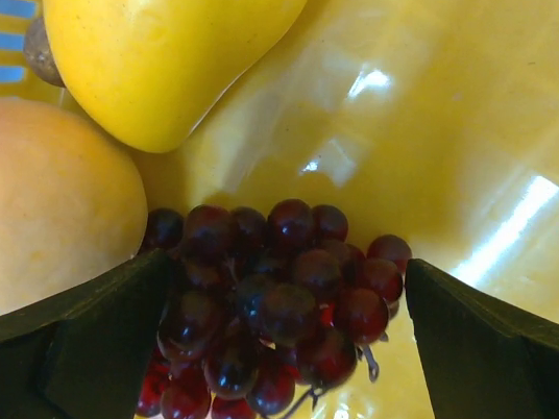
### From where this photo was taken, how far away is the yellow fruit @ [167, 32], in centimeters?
11.1

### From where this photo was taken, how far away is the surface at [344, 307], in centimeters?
12.7

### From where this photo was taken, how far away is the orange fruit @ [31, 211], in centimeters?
12.5

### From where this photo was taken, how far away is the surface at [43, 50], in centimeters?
15.3

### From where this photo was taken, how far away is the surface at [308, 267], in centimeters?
13.0

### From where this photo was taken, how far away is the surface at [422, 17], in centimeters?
13.8

